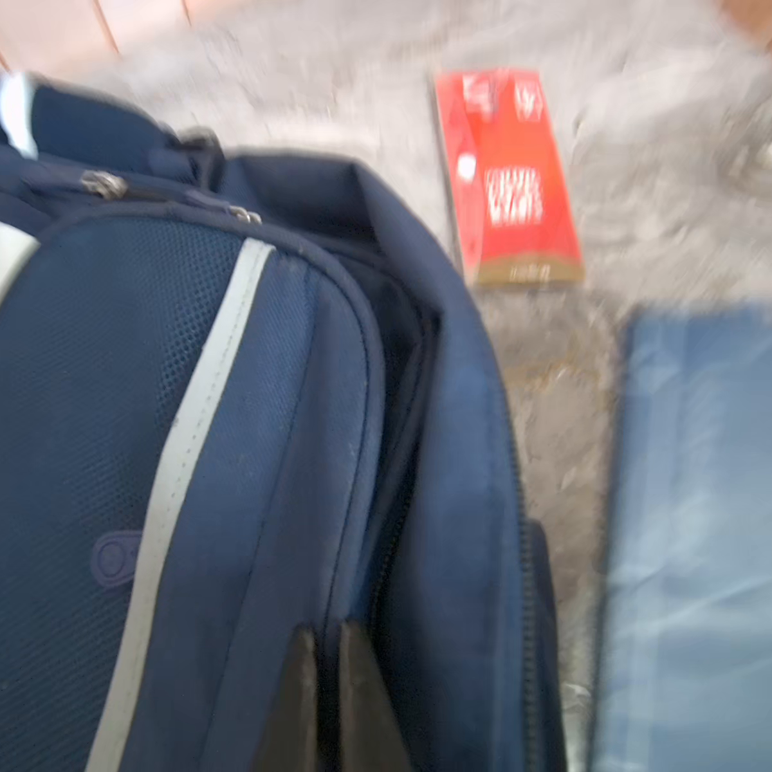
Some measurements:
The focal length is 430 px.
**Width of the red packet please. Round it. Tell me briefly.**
8 centimetres wide.

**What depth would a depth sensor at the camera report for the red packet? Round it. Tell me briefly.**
Roughly 29 centimetres from the viewpoint.

